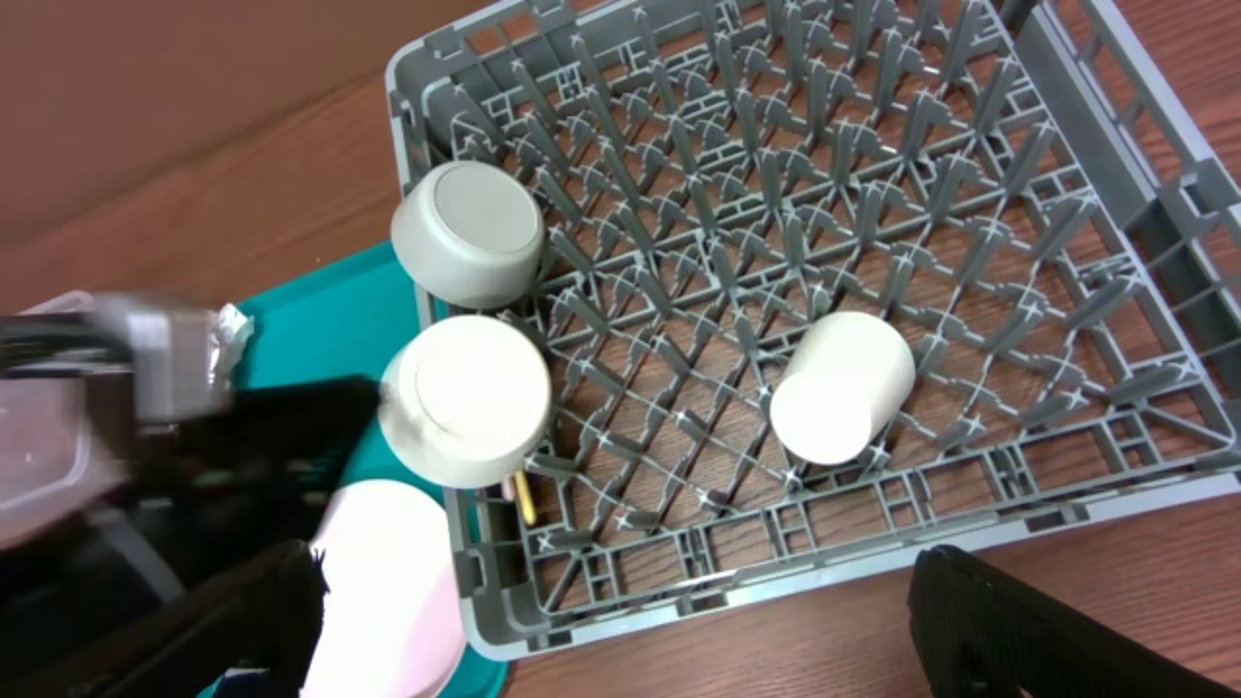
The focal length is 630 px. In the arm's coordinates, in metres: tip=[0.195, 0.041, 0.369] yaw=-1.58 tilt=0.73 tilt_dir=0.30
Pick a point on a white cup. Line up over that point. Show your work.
White cup: at (846, 380)
Spot straight below the gripper: (757, 526)
Gap right in the picture ≈ 0.058 m
Gap up in the picture ≈ 0.080 m
Picture right, in the arm's axes = (cos(yaw), sin(yaw)) = (cos(-1.58), sin(-1.58)) = (-0.009, -1.000)
Picture up, in the arm's axes = (-sin(yaw), cos(yaw)) = (1.000, -0.009)
Move = gap right · picture right + gap up · picture up = 0.058 · (-0.009, -1.000) + 0.080 · (1.000, -0.009) = (0.079, -0.059) m
New position = tip + move = (0.195, 0.041) + (0.079, -0.059) = (0.274, -0.018) m
Length of the move = √(0.079² + (-0.059)²) = 0.099 m
Already lined up (within 0.02 m)? 0.099 ≥ 0.02, so no
